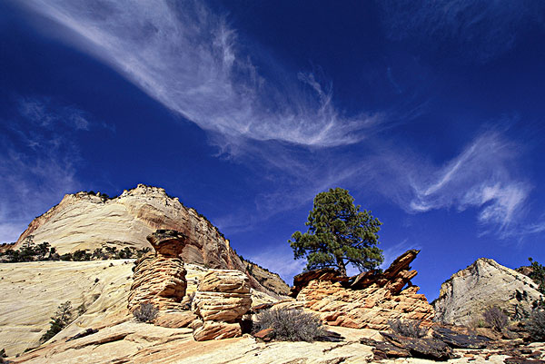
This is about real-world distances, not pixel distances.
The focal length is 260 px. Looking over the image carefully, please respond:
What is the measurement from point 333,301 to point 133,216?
51104mm

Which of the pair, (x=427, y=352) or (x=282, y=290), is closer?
(x=427, y=352)

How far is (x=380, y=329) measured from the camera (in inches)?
484

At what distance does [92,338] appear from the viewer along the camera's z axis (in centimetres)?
805

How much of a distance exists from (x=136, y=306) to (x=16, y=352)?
905 cm

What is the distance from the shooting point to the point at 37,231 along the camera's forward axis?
5628cm

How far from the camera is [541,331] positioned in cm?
1194

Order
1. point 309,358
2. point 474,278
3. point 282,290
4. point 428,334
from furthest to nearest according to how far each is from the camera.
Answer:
point 282,290
point 474,278
point 428,334
point 309,358

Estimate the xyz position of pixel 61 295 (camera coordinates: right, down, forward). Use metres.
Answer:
(-16.46, 8.85, 20.64)

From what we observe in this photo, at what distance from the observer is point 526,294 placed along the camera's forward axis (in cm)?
2508

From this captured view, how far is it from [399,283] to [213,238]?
58700mm

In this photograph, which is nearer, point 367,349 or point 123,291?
point 367,349

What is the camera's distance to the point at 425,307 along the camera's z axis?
13.9m

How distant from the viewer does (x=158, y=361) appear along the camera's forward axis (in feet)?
20.7

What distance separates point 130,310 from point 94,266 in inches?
723

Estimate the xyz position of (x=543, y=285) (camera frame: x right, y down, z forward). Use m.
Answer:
(25.60, 9.78, 25.00)

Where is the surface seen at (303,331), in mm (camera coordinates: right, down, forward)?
(951, 4550, 8039)

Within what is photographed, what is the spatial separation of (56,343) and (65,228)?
171 ft

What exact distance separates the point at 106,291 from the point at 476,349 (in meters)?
22.1

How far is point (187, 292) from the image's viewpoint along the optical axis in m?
16.2

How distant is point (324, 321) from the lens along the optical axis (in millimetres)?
12586

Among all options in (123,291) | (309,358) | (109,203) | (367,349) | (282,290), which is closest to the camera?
(309,358)

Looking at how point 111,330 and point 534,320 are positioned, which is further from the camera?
point 534,320
